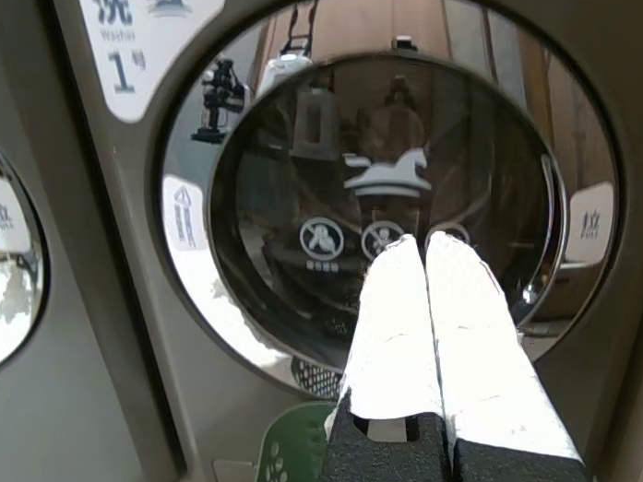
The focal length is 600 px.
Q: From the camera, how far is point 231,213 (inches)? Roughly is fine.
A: 28 in
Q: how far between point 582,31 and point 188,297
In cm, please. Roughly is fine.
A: 54 cm
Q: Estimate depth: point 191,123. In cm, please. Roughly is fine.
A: 65 cm
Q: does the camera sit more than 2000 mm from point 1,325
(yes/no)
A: no
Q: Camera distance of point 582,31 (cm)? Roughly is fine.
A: 55 cm
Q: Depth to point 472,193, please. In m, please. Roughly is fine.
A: 0.66 m
